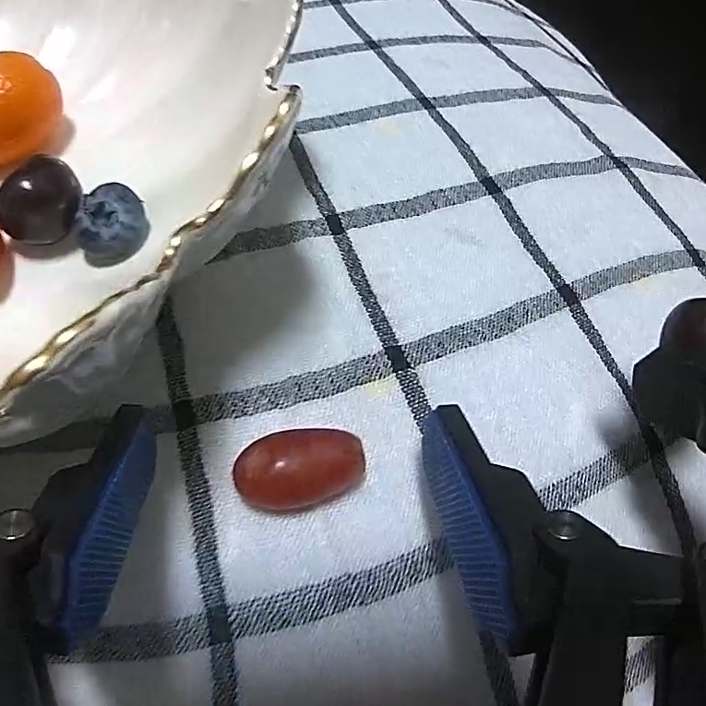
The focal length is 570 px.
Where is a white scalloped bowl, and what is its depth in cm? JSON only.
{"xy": [173, 53], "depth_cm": 19.7}
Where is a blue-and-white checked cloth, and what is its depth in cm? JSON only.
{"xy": [471, 228], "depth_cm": 17.9}
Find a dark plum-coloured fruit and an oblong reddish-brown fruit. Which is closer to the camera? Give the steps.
Dark plum-coloured fruit: at (35, 207), depth ≈ 15.2 cm
Oblong reddish-brown fruit: at (292, 470), depth ≈ 11.6 cm
Depths: 11.6 < 15.2
Closer: oblong reddish-brown fruit
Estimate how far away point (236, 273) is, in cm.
16.8
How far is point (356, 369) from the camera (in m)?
0.147
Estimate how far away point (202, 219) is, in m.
0.102
